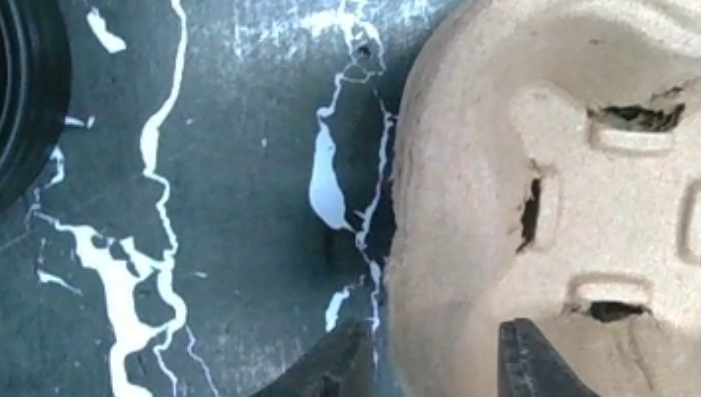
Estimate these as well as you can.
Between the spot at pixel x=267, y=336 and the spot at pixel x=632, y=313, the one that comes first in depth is the spot at pixel x=632, y=313.
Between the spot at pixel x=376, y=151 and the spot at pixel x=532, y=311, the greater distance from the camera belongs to the spot at pixel x=376, y=151.
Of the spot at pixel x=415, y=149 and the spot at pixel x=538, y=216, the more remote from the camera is the spot at pixel x=538, y=216.
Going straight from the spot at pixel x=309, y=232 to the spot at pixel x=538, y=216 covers 63 mm.
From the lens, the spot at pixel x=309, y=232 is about 225 mm away.
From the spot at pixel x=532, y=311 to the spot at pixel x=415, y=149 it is 59 mm.
